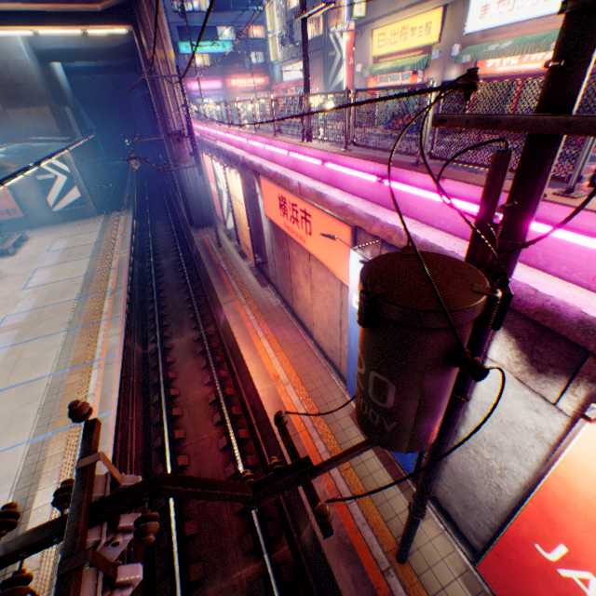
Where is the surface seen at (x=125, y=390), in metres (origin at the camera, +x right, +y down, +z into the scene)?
(-6.58, 3.53, 11.35)

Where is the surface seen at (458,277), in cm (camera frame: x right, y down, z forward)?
(111, -14, 206)

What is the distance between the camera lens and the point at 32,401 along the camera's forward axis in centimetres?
1056

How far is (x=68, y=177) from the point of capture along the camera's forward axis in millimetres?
26156

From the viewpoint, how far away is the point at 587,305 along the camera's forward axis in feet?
10.1

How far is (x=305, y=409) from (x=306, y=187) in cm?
672

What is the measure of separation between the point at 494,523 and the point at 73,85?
85.8 meters

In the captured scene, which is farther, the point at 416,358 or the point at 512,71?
the point at 512,71

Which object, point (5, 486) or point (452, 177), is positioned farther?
point (5, 486)

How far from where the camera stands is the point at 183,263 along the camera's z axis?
21.1 meters

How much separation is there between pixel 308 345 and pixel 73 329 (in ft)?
36.8

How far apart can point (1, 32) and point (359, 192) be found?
77.4ft

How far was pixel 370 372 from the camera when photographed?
2.38 metres

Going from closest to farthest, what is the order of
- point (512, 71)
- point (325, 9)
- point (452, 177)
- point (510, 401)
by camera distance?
point (510, 401) < point (452, 177) < point (325, 9) < point (512, 71)

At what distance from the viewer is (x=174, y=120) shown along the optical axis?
19.9 metres

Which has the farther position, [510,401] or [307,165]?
[307,165]

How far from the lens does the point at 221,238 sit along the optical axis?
2205 centimetres

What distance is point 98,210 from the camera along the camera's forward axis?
2906 cm

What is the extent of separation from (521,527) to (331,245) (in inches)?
246

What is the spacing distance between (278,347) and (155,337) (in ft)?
22.7

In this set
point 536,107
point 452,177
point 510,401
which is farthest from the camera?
point 452,177

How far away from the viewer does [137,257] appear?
2244 centimetres

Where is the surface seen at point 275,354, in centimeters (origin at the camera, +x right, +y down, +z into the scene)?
(-89, 221, 1169)
